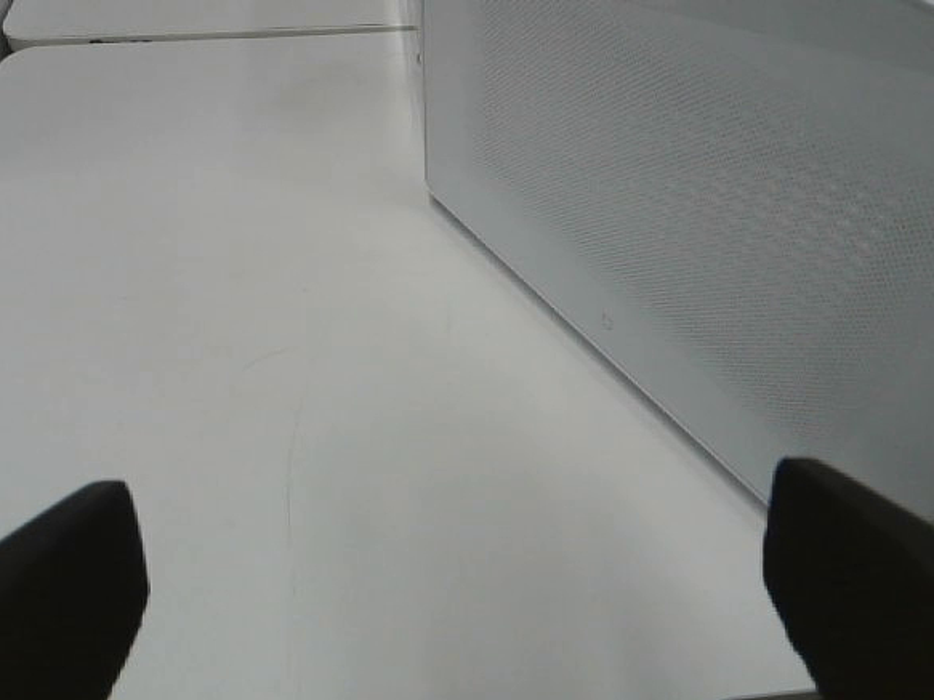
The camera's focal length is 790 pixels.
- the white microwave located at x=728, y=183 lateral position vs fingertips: 4.4 in to the right.
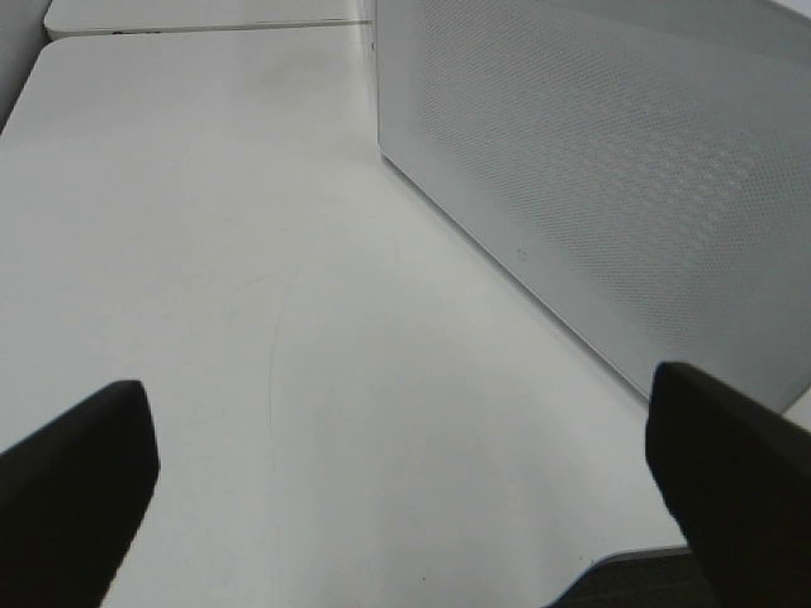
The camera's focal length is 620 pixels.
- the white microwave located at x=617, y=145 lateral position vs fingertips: 4.4 in to the right.
